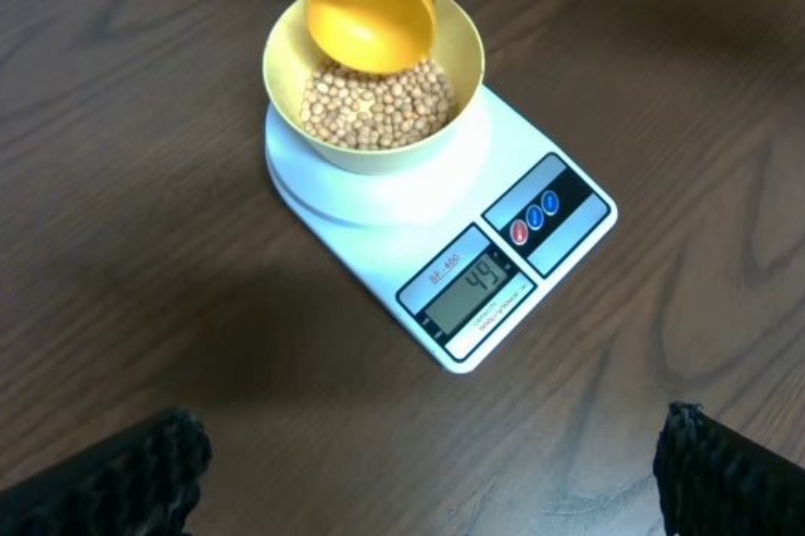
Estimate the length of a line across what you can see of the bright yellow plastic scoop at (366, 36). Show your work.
Physical size ≈ 6.4 cm
Edge pixels: (312, 36), (433, 36)
Size in the image = 433 − 312 = 121 px
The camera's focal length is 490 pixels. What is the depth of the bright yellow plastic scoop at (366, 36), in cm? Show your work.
Depth = focal length × physical size / size in the image = 490 × 6.4 / 121 = 25.9 cm
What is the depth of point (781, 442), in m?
0.278
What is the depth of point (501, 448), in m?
0.274
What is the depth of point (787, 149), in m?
0.344
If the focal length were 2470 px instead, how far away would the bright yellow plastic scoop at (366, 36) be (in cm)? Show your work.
Depth = focal length × physical size / size in the image = 2470 × 6.4 / 121 = 130.6 cm
